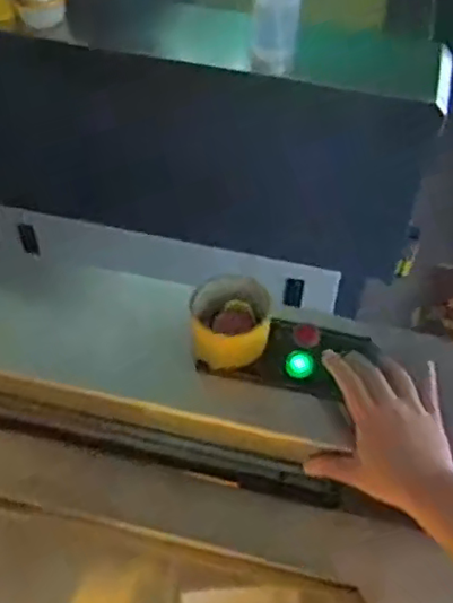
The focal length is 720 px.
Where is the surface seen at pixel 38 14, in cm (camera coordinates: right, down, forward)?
(-29.7, -45.6, 115.2)

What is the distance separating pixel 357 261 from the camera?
1489 mm

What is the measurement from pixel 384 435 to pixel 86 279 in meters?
0.98

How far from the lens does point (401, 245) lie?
1.38m

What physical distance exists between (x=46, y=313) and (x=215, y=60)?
1.03 metres

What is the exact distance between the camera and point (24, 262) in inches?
60.37

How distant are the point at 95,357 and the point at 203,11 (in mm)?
1097

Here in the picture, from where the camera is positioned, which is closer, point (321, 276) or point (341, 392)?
point (341, 392)

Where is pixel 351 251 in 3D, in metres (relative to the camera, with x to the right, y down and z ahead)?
(0.258, -0.103, 1.476)

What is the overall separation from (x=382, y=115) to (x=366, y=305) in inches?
17.77

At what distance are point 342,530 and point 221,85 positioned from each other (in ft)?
3.07

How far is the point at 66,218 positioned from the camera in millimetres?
1476

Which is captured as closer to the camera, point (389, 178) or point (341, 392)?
point (341, 392)

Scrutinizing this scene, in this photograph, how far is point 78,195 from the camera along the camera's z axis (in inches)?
58.14

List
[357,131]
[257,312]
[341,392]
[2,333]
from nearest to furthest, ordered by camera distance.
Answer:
[341,392] < [257,312] < [357,131] < [2,333]

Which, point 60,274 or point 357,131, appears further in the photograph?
point 60,274

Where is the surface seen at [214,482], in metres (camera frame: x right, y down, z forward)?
(-0.014, 0.204, 0.802)

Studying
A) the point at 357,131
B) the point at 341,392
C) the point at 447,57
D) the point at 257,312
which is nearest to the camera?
the point at 341,392

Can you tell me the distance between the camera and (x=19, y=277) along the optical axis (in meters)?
1.54

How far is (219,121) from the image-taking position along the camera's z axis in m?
1.45

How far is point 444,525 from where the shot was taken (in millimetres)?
588

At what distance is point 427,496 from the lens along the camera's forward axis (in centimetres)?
60.2

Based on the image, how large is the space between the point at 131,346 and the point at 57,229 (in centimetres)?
28.7
